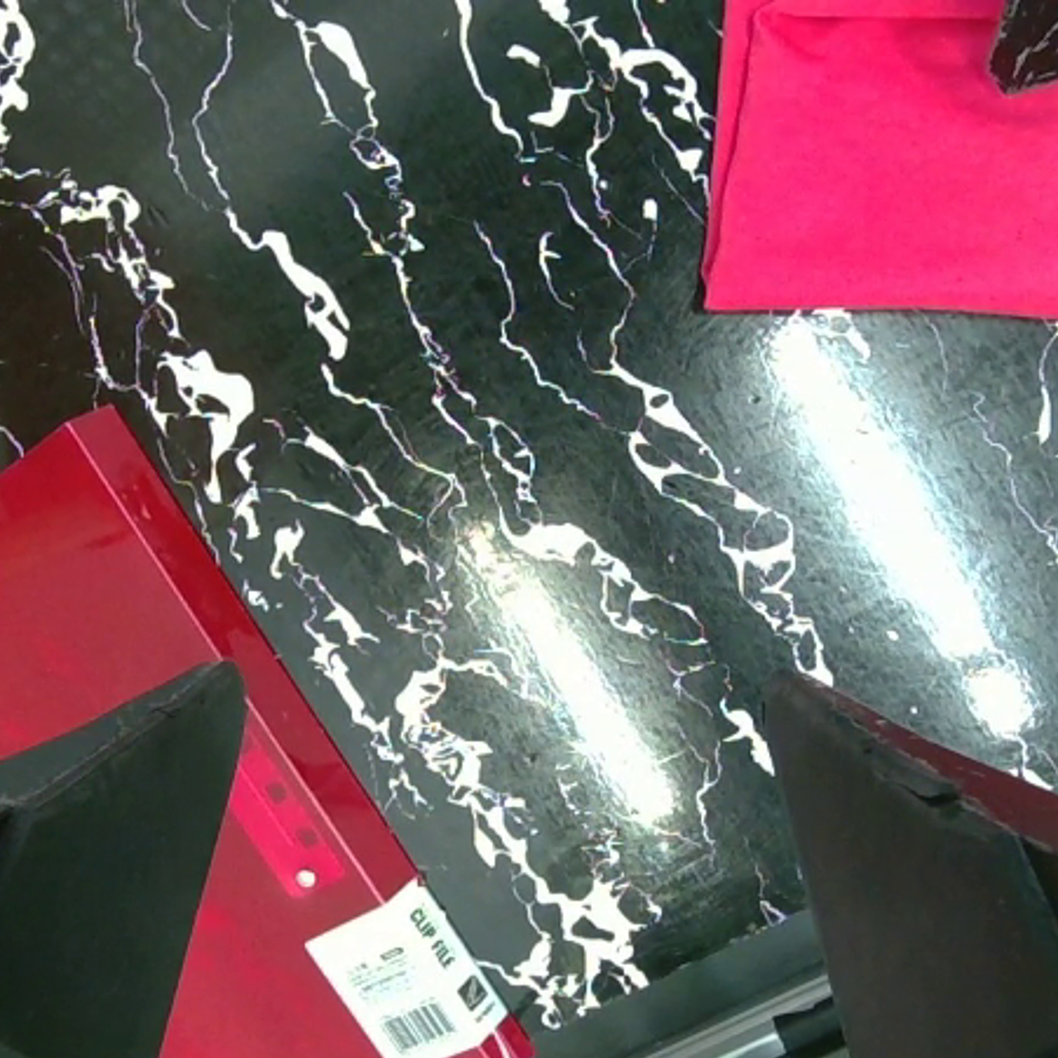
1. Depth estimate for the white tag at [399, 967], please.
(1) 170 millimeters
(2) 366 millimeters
2
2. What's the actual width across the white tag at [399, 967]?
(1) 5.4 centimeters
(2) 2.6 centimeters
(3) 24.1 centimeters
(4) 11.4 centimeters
1
